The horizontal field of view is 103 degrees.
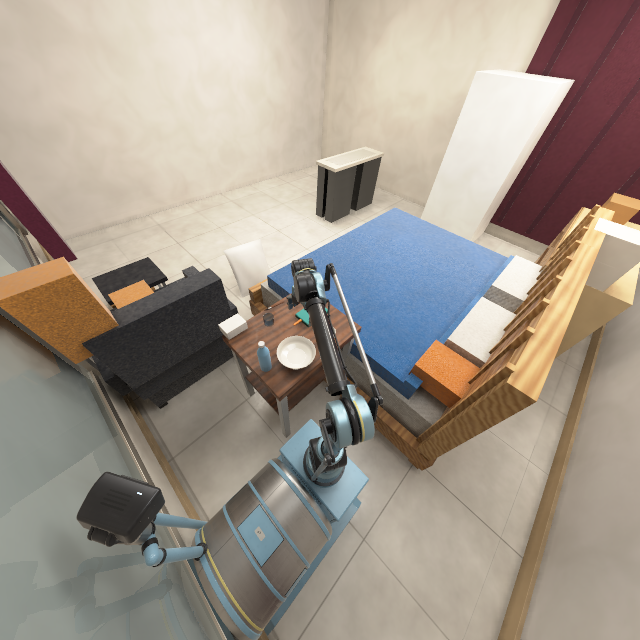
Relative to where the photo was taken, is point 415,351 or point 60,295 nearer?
point 60,295

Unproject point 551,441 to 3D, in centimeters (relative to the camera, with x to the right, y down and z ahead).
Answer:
(178.9, 93.9, 194.8)

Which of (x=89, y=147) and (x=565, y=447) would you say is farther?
(x=89, y=147)

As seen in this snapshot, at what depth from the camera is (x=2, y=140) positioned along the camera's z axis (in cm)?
248.0

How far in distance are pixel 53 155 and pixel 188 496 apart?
3.78 m

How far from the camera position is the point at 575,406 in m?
2.08

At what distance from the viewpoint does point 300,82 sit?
4.23 metres

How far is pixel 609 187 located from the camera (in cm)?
281.2

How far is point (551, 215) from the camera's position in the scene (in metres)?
3.27

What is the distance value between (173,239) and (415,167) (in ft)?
12.91

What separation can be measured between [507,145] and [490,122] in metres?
0.31

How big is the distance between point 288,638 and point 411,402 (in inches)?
52.33

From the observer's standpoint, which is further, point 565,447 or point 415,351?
point 565,447

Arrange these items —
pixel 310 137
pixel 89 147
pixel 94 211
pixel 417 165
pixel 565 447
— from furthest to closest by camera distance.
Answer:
1. pixel 310 137
2. pixel 417 165
3. pixel 94 211
4. pixel 89 147
5. pixel 565 447

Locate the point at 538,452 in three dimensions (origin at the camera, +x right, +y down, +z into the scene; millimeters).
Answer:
(1638, 994, 1890)

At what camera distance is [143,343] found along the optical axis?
1397 mm

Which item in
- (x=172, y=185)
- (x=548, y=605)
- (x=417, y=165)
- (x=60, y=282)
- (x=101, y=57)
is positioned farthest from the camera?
(x=417, y=165)

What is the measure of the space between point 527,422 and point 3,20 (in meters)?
5.53

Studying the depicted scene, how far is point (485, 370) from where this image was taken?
4.197 feet

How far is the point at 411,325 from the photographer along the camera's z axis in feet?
5.94

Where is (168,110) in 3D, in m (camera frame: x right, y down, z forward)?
(-1.945, -2.690, 3.235)

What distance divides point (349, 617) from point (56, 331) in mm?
1984

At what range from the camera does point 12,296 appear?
0.92 meters
